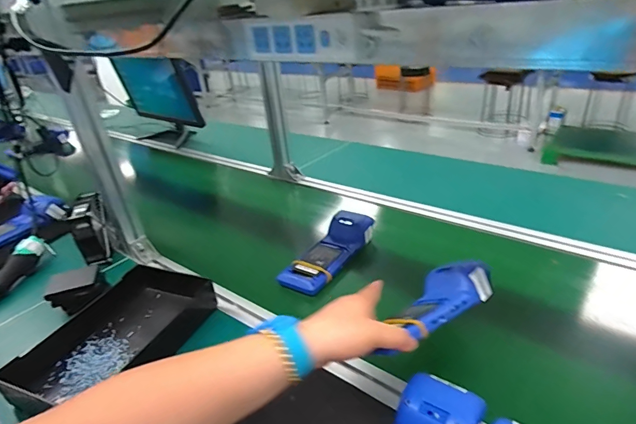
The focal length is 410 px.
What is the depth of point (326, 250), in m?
0.73
